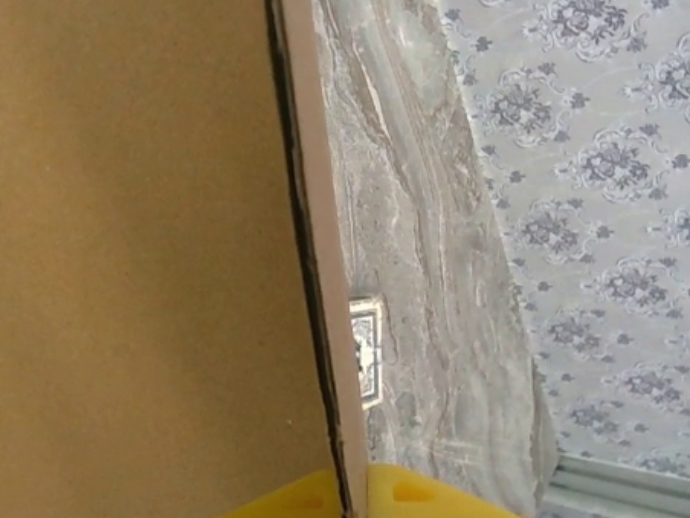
Which is closest to the camera between the point at column 605, row 508 and the point at column 469, row 317? -> It looks like the point at column 469, row 317 is nearer.
When you look at this photo, can you tell me which of the two, the point at column 124, row 381 or the point at column 524, row 199, is positioned farther away from the camera that took it? -> the point at column 524, row 199
So how far away from us is the point at column 576, row 34 in this picture? A rough figure will do. -> The camera is 0.43 meters from the point at column 576, row 34.
please estimate depth for the point at column 562, row 260
A rough figure will do. -> Looks like 0.54 meters.
Please compute the straight-line distance between the point at column 562, row 260 and the point at column 124, row 381. A rough figure will do. -> ~0.47 meters
distance the point at column 469, row 317 and the point at column 524, row 199
A rough figure will do. -> About 0.12 meters, straight-line.
